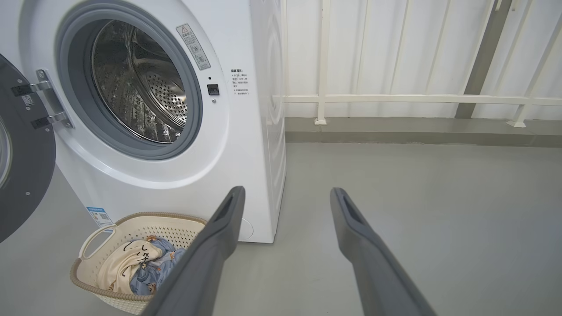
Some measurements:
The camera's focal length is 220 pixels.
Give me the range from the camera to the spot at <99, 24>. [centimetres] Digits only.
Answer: 41.1
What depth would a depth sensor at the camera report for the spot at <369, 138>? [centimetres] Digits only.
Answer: 117.1
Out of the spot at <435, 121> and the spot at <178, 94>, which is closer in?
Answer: spot at <178, 94>
